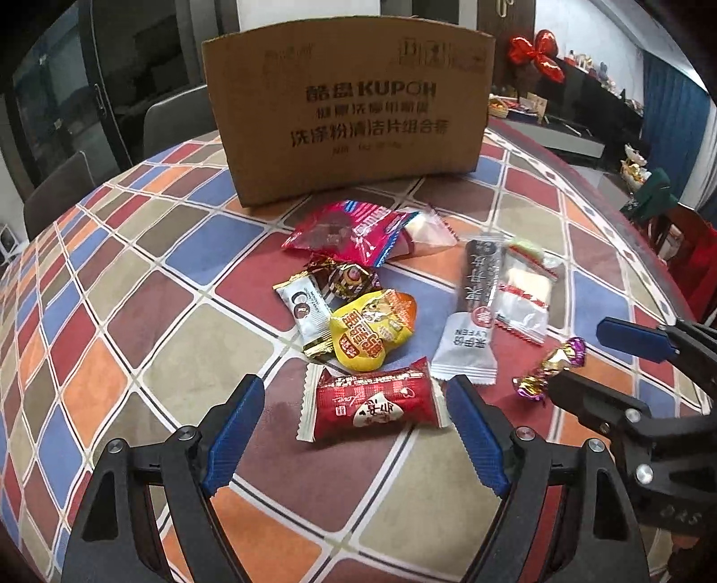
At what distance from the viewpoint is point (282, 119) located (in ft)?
0.517

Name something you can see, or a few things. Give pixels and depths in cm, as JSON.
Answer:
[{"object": "cardboard box", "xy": [347, 112], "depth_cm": 16.7}, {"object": "pink bag", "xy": [350, 233], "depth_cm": 15.4}, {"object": "dark red packet", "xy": [374, 404], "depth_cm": 10.5}, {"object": "yellow packet", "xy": [372, 332], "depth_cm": 12.7}]

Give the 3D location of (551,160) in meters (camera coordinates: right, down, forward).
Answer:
(0.289, -0.213, 0.288)

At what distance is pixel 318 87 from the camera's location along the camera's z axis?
14.5cm

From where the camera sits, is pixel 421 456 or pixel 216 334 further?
pixel 216 334

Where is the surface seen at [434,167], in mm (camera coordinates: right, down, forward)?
(73, -127, 226)

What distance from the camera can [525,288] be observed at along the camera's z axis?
14.9 cm

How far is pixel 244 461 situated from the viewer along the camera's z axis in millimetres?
107

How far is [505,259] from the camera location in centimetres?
16.5

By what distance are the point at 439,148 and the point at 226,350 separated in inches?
9.12

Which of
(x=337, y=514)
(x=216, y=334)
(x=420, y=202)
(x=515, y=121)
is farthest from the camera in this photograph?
(x=515, y=121)

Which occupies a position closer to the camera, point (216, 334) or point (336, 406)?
point (336, 406)

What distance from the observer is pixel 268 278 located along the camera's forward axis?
0.171 metres

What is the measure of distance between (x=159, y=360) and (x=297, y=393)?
0.095 metres

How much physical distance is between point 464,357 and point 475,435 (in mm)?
51

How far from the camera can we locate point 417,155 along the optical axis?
8.33 inches

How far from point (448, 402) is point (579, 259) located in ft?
0.604

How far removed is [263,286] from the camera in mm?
168
